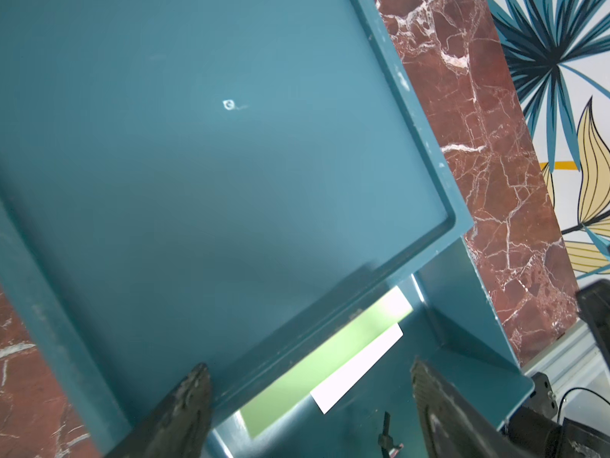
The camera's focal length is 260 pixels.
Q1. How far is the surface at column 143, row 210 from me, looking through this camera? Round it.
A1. 10cm

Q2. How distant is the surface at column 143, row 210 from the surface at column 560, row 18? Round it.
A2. 71cm

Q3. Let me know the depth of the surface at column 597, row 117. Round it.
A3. 44cm

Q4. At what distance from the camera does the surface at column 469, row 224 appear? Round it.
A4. 14cm

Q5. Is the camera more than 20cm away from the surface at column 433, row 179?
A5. No

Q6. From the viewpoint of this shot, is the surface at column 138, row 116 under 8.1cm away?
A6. No

